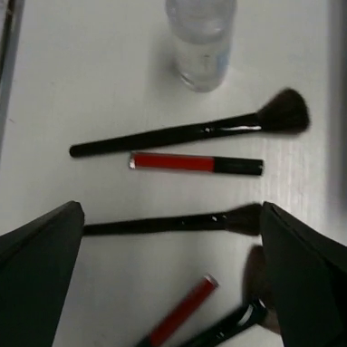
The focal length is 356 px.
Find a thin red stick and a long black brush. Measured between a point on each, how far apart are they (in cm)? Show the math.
Thin red stick: at (196, 164), depth ≈ 27.4 cm
Long black brush: at (190, 131), depth ≈ 27.9 cm
Gap across the image ≈ 2.7 cm
Depth gap = 27.9 − 27.4 = 0.5 cm
Total distance = √(gap across the image² + depth gap²) = √(2.7² + 0.5²) = 2.7 cm
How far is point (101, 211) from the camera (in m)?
0.284
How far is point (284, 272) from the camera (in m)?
0.120
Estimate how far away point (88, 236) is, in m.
0.281
